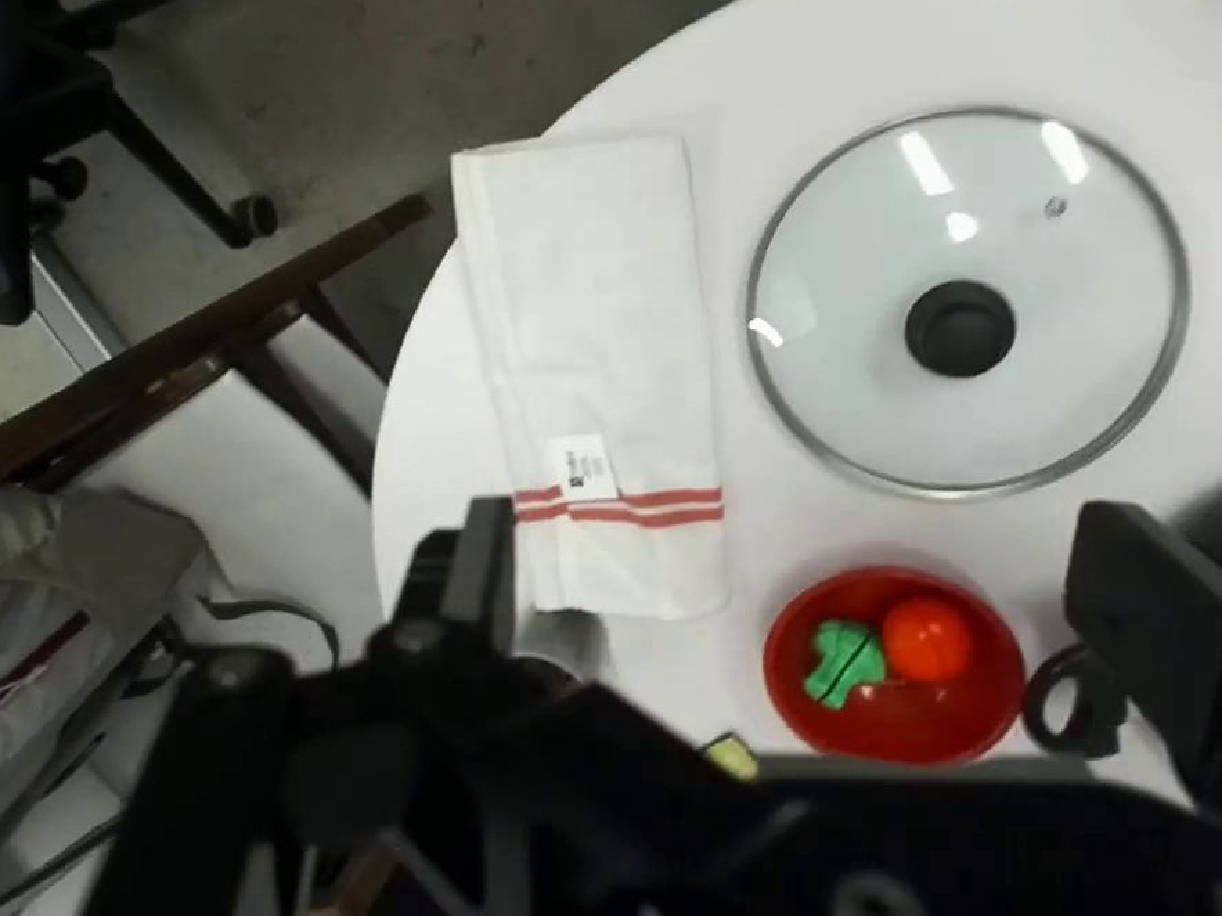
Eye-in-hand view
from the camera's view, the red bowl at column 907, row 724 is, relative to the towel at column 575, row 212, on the right.
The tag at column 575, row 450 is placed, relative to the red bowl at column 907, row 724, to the left in this shot.
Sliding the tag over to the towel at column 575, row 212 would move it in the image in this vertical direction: up.
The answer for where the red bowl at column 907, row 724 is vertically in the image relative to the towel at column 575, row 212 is down.
